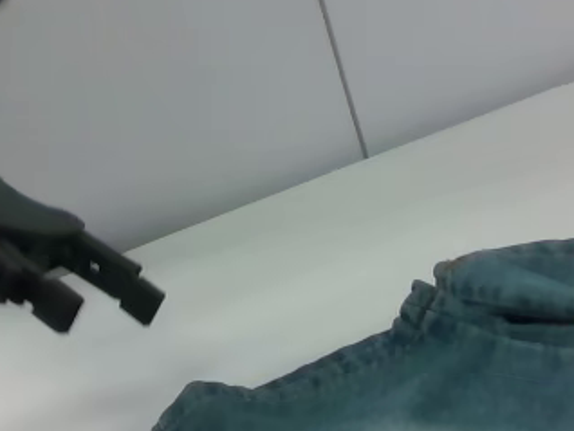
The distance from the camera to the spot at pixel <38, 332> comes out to 761 millimeters.
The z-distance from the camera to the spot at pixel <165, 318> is 713 millimeters.
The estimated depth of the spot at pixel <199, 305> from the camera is 713 millimeters.
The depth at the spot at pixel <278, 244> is 777 millimeters.
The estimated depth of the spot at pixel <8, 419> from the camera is 635 millimeters.
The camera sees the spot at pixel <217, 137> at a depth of 876 millimeters.
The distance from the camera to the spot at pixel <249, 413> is 537 millimeters.
